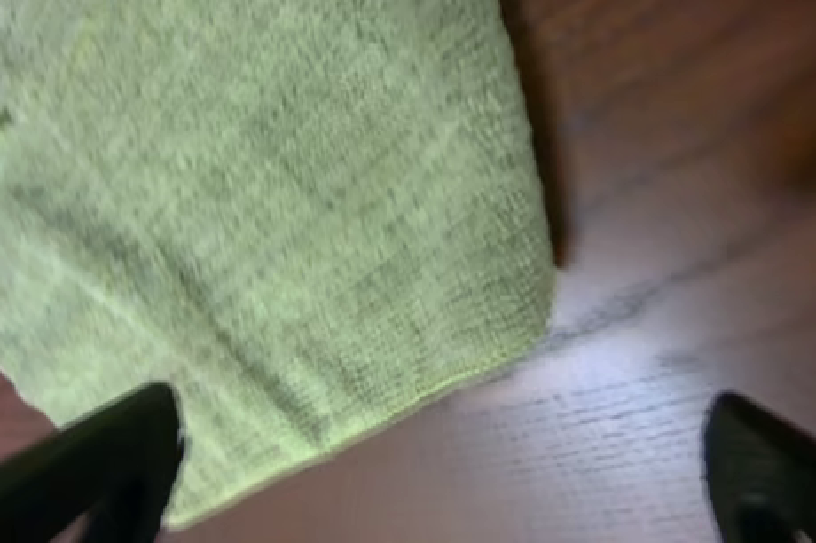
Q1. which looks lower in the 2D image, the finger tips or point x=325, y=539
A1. Point x=325, y=539.

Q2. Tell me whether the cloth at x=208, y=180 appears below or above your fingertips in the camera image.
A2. Above.

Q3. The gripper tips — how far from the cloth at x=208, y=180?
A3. 11.8 cm.

